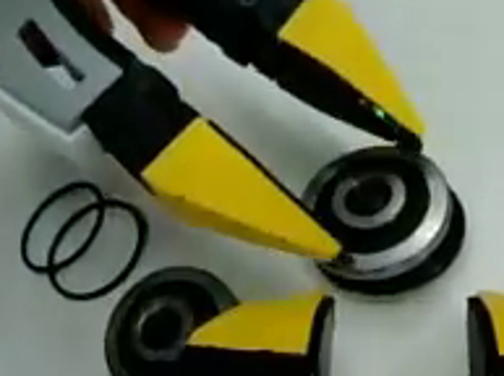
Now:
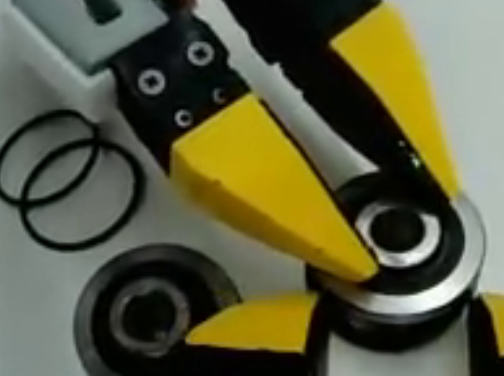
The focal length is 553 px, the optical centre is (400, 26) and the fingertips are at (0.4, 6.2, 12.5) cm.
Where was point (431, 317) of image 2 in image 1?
[405, 269]
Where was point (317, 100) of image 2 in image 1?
[289, 85]
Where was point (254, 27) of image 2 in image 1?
[223, 39]
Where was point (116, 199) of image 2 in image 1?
[125, 244]
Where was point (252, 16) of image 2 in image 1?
[218, 31]
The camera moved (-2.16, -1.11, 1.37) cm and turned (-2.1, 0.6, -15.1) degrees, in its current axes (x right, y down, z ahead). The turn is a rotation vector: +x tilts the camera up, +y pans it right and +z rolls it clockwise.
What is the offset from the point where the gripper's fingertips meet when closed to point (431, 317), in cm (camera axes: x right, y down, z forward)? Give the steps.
Same point in image 1: (405, 269)
Lens distortion: too large to triangulate
Depth ≈ 10.8 cm
Right of the camera ≈ 0.7 cm
Down from the camera ≈ 6.3 cm
Offset = (right, down, depth) − fingertips = (0.7, 6.3, 10.8) − (0.4, 6.2, 12.5) = (0.3, 0.1, -1.7) cm
If I closed now, would that point be between the fingertips? yes
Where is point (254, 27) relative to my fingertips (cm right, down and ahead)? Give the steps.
Same point in image 1: (223, 39)
Lens distortion: too large to triangulate
Depth ≈ 13.9 cm
Right of the camera = (x − centre x) × depth / focal length = (254 − 400) × 13.9 / 553 = -3.7 cm
Down from the camera = (y − centre y) × depth / focal length = (27 − 26) × 13.9 / 553 = 0.0 cm
Offset = (right, down, depth) − fingertips = (-3.7, 0.0, 13.9) − (0.4, 6.2, 12.5) = (-4.1, -6.2, 1.4) cm
If I closed now, would that point be between the fingertips? no
